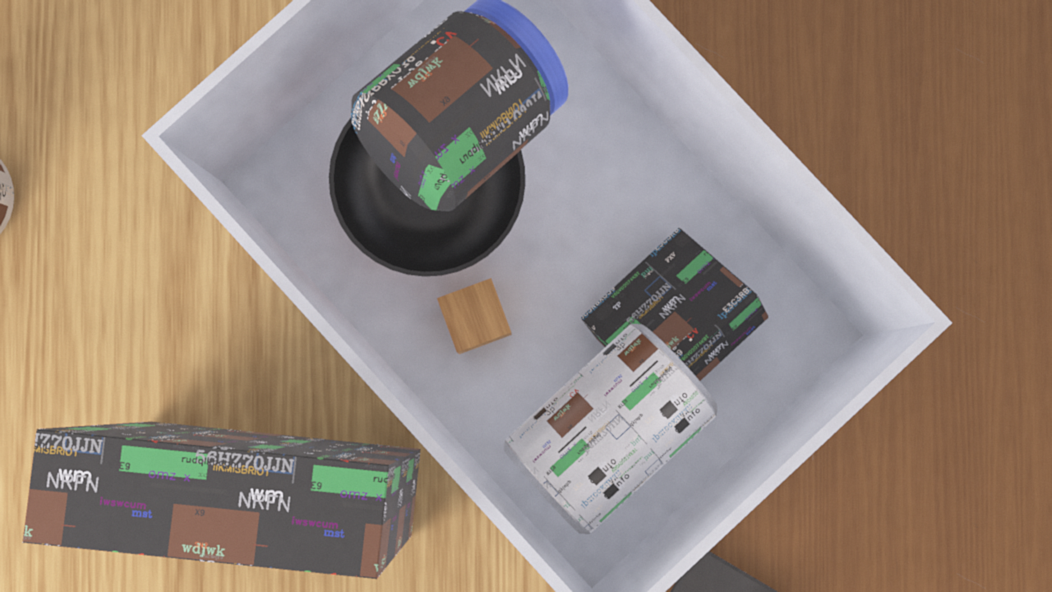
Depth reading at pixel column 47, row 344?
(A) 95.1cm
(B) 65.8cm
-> (A)
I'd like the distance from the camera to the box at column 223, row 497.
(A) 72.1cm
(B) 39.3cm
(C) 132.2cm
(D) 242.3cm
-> (A)
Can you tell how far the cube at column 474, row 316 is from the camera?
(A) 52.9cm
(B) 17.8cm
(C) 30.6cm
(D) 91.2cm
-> (D)
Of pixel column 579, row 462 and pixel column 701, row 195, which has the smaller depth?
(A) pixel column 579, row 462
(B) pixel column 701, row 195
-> (A)
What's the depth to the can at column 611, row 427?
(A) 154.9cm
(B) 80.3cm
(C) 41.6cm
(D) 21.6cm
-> (B)
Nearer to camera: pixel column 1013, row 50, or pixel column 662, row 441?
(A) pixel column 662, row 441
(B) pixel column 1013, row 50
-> (A)
